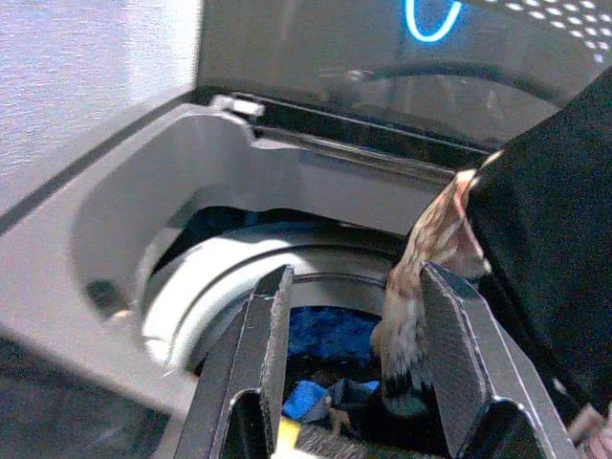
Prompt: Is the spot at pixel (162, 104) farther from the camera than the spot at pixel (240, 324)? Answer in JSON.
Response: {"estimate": true}

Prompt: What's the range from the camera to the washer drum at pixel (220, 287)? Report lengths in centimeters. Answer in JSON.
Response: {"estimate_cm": 38.3}

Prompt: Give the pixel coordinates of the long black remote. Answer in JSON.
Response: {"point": null}

